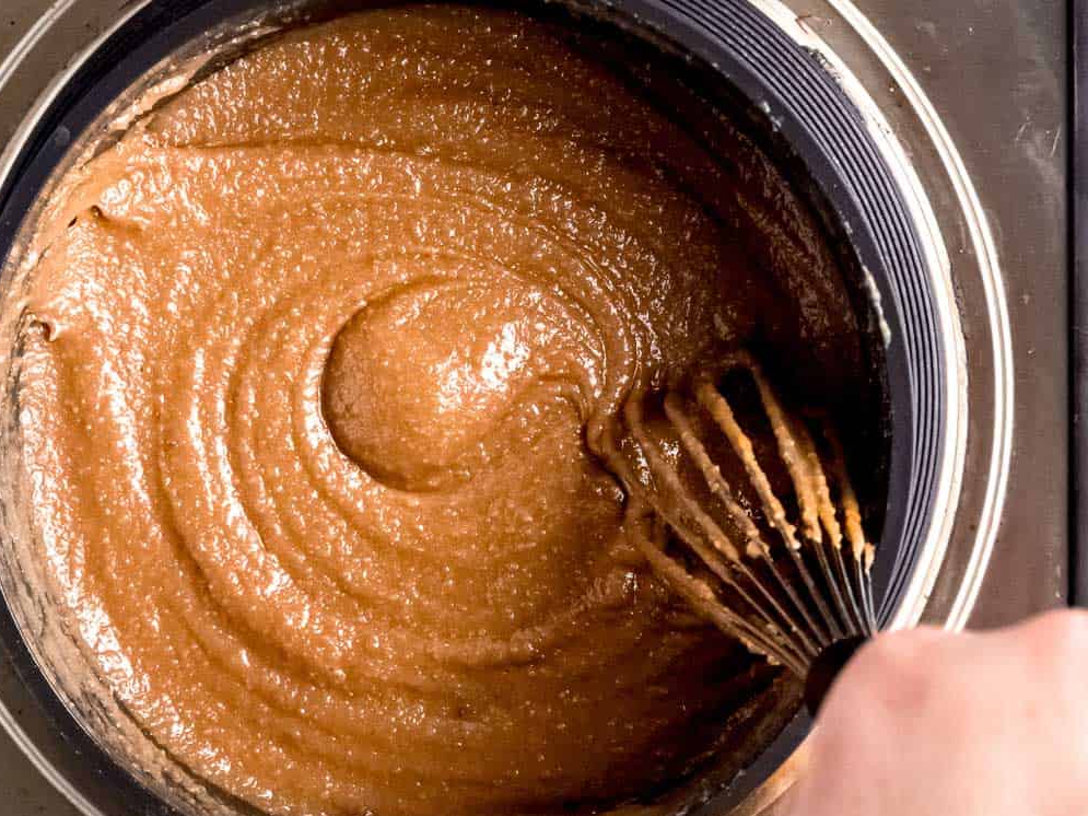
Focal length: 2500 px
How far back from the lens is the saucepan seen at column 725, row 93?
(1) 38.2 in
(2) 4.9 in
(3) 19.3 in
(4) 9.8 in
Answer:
(3) 19.3 in
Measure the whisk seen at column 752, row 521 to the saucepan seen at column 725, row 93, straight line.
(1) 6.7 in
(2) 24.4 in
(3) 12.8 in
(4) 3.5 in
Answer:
(4) 3.5 in
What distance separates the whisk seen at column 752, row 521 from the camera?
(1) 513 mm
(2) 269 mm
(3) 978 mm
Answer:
(1) 513 mm
